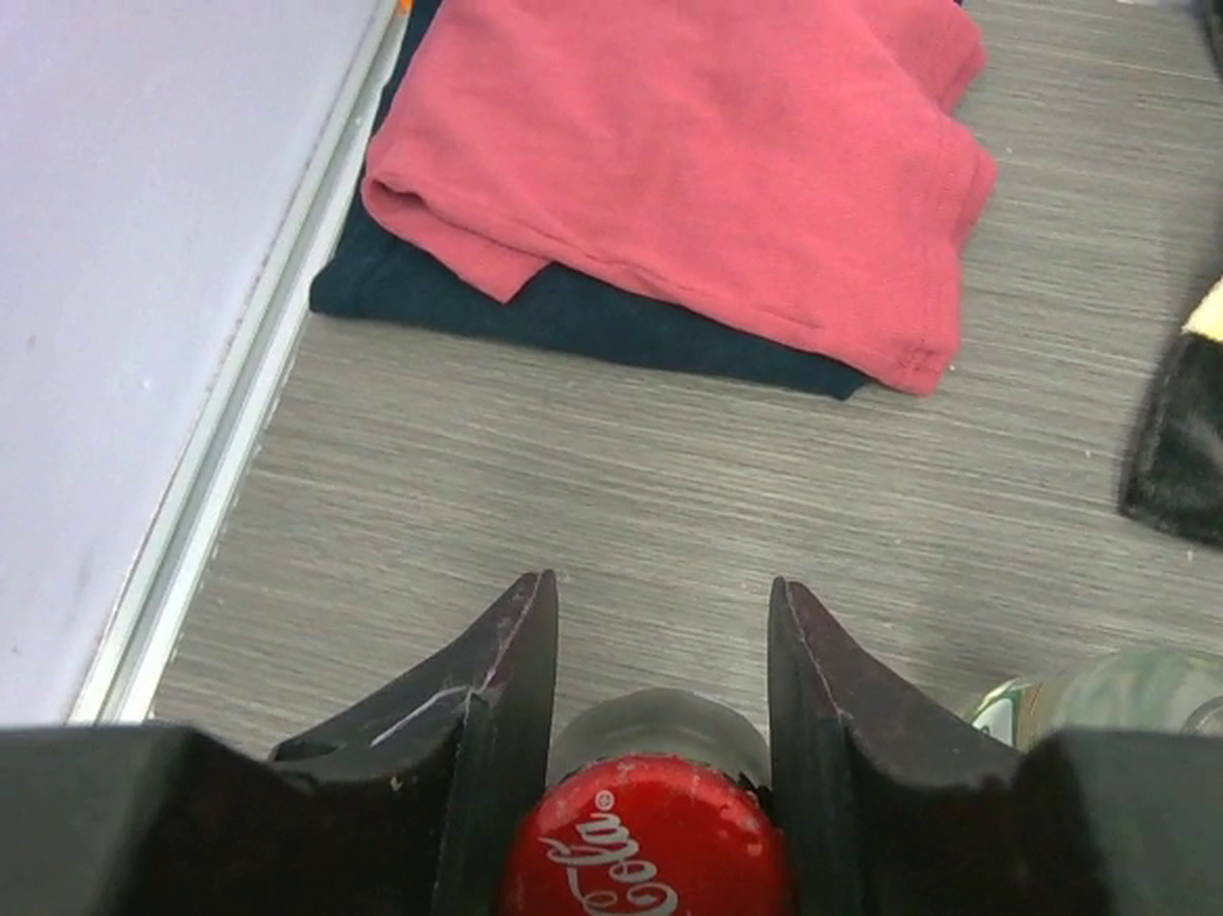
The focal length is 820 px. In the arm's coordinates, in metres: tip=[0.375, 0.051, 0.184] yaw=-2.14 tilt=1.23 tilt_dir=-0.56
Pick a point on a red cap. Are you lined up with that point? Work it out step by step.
Red cap: at (644, 879)
Going straight down, the gripper lands at: (667, 706)
Offset right in the image ≈ 0.000 m
Offset up in the image ≈ -0.041 m
Image right, in the arm's axes = (cos(yaw), sin(yaw)) = (cos(-2.14), sin(-2.14)) = (-0.539, -0.842)
Image up, in the arm's axes = (-sin(yaw), cos(yaw)) = (0.842, -0.539)
Move = offset right * image right + offset up * image up = 0.000 * (-0.539, -0.842) + (-0.041) * (0.842, -0.539) = (-0.035, 0.022) m
Goal = tip + move = (0.375, 0.051) + (-0.035, 0.022) = (0.340, 0.073) m
Length of the move = sqrt((-0.035)^2 + 0.022^2) = 0.041 m
Lined up (within 0.02 m)? 0.041 >= 0.02, so no
